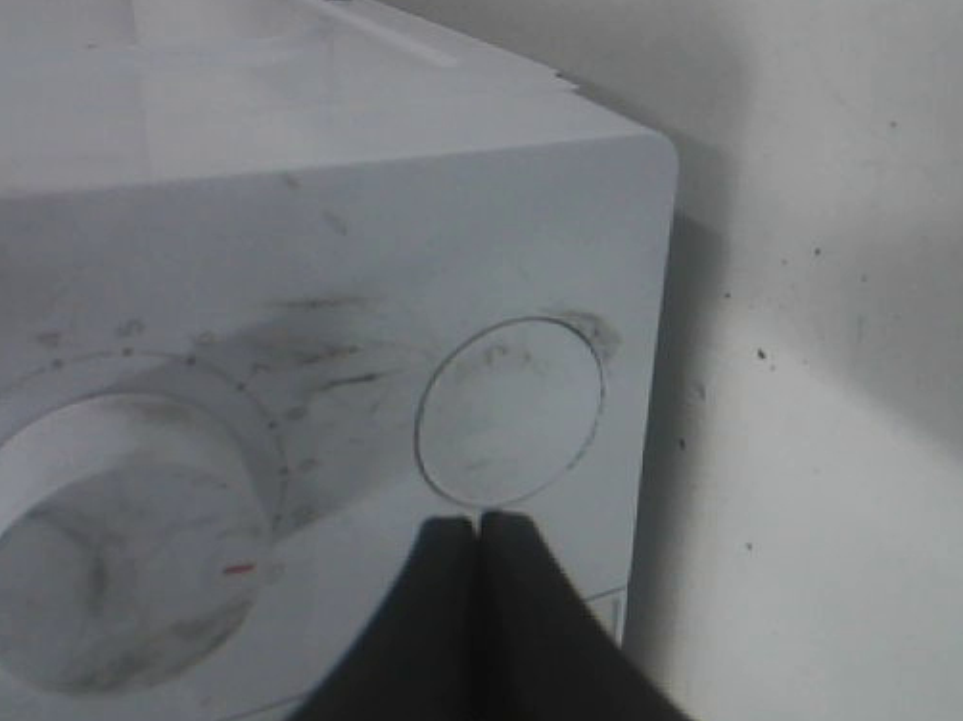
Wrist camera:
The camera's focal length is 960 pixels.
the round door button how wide roughly 3.6 cm
